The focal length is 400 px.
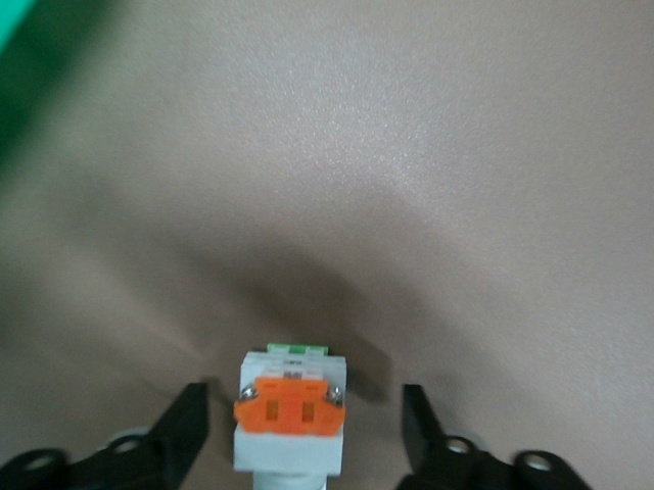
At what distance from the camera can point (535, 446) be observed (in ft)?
0.536

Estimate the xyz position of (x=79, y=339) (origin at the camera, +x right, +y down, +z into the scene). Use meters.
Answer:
(-0.099, 0.036, 0.156)

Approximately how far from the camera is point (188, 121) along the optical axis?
0.466 feet

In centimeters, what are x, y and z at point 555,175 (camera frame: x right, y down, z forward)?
(8.3, -2.7, 14.5)

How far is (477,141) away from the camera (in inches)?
5.64

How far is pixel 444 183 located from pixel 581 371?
0.312 feet

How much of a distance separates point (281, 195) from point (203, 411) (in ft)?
0.288

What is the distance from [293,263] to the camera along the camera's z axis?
5.94 inches

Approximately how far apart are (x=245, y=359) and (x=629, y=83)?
17.1 cm

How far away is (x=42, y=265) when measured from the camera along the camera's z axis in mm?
151

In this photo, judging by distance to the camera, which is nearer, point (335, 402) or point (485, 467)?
point (485, 467)

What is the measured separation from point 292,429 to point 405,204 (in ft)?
0.298

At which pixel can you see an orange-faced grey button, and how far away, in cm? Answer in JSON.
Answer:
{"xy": [289, 414], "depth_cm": 14.0}

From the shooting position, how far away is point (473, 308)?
0.154 m

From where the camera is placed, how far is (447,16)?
136 millimetres

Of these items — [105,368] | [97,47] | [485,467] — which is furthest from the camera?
[105,368]

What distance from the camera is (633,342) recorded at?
0.156 metres

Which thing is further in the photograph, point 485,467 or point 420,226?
point 420,226
